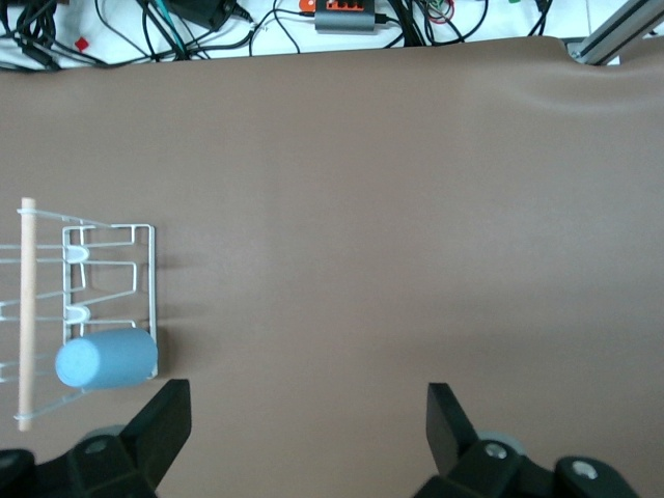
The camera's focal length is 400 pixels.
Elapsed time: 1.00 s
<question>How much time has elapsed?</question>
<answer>1.00 s</answer>
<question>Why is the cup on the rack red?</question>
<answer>It's light blue, not red.</answer>
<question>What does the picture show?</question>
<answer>A brown surface with a light blue cup on a white wire rack at the left, black gripper fingers at the bottom, and tangled cables along the top.</answer>
<question>The cup located at column 107, row 359 is on the left or the right of the end effector?</question>
<answer>left</answer>
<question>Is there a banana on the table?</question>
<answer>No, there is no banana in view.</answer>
